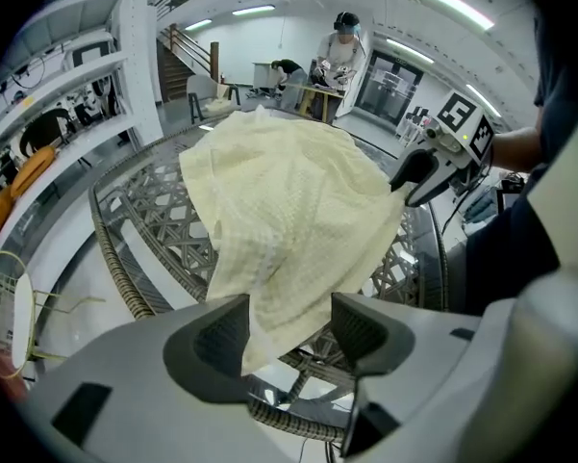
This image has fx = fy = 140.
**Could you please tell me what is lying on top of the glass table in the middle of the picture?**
It is a pale yellow cloth with a textured surface.

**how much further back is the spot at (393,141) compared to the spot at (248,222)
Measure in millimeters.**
by 3019 millimeters

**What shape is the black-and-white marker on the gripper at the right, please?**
The marker is square.

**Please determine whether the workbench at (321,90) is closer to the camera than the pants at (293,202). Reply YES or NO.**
NO

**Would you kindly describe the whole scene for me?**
A rumpled, light-coloured cloth is spread over a glass-topped table with a woven frame, and a gripper on the right is holding its edge while another gripper's jaws are in the foreground. Behind it is a bright indoor room with white walls, long ceiling lights and a staircase with a wooden railing. Two people are in the background, and white shelves stand on the left.

